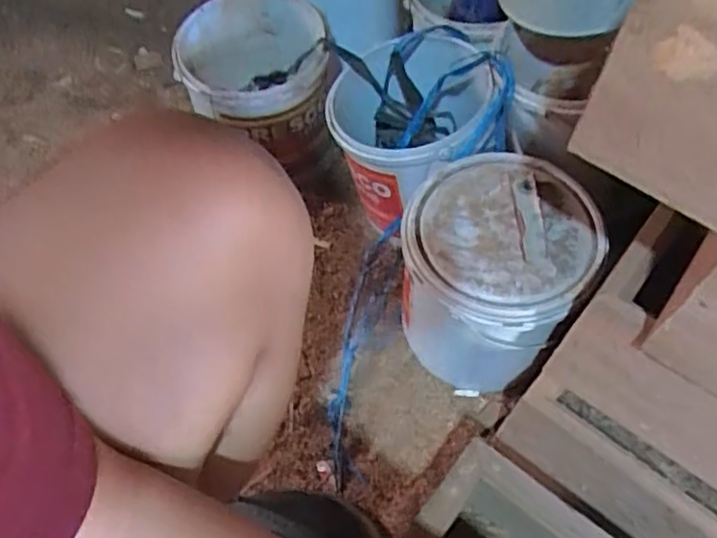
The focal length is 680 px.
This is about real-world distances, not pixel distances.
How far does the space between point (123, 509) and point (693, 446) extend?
1.456 ft

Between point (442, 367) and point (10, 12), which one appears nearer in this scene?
point (442, 367)

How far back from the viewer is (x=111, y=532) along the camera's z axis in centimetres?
28.1

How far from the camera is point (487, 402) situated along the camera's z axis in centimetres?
70.5

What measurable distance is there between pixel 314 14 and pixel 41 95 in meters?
0.415

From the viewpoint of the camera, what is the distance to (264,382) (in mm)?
362

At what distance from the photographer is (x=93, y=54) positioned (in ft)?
3.211

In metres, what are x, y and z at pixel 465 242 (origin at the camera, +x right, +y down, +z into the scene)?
(0.092, -0.023, 0.588)

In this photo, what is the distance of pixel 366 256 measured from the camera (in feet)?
2.529

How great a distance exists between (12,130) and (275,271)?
2.478 feet

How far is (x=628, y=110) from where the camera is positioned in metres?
0.342

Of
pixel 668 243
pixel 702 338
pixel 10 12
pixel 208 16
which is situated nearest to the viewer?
pixel 702 338

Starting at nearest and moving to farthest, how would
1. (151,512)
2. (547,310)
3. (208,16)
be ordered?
(151,512) → (547,310) → (208,16)

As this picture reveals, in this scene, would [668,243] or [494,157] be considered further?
[494,157]

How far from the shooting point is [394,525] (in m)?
0.653

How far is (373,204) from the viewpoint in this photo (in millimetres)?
753

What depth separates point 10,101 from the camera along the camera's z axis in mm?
910

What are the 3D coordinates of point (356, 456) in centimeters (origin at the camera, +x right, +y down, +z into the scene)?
(-0.2, 19.2, 69.3)

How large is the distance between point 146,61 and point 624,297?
2.505ft

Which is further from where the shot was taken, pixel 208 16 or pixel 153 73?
pixel 153 73

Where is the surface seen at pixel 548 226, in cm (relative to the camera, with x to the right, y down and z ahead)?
(16.1, -3.6, 57.7)

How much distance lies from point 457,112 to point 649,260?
0.304 meters

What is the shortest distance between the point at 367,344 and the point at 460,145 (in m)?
0.237
